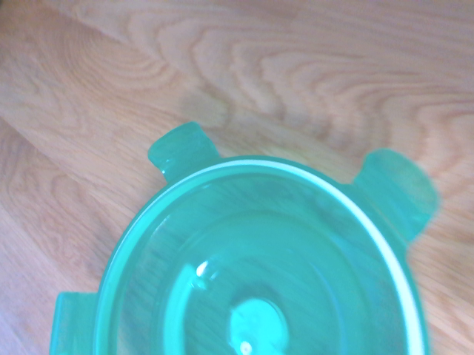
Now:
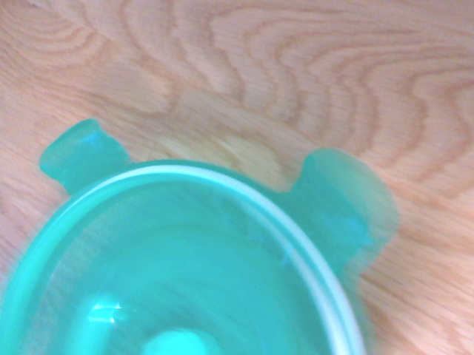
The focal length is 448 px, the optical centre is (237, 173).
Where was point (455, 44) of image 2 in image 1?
[449, 84]
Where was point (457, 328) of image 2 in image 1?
[443, 296]
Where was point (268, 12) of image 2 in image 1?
[307, 55]
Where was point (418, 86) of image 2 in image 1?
[420, 114]
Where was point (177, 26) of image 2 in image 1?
[235, 62]
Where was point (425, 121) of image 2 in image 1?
[425, 140]
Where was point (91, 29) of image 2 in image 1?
[165, 62]
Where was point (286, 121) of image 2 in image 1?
[317, 137]
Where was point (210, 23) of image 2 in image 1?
[261, 61]
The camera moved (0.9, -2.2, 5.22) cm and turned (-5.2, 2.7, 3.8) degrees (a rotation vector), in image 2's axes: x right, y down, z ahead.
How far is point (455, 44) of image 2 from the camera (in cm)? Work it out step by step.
Same point in image 1: (449, 84)
Lens distortion: small
Corrected for the turn = (449, 84) rotated by (5.2, -2.7, -3.8) degrees = (421, 30)
Parallax in x = 421 - 455 = -34 px
Pixels from centre = 421 - 237 = 184 px
Depth = (focal length × move right - pixels from centre × move ahead) / parallax = (448 × 0.9 - 184 × 5.22) / (-34) = (403.2 - 960.48) / (-34) = -557.28 / (-34) = 16.4 cm
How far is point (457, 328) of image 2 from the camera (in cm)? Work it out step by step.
Same point in image 1: (443, 296)
Lens distortion: small
Corrected for the turn = (443, 296) rotated by (5.2, -2.7, -3.8) degrees = (420, 239)
Parallax in y = 239 - 328 = -89 px
Pixels from centre = 239 - 173 = 66 px
Depth = (focal length × move down - pixels from centre × move ahead) / parallax = (448 × (-2.2) - 66 × 5.22) / (-89) = (-985.6 - 344.52) / (-89) = -1330.12 / (-89) = 14.9 cm
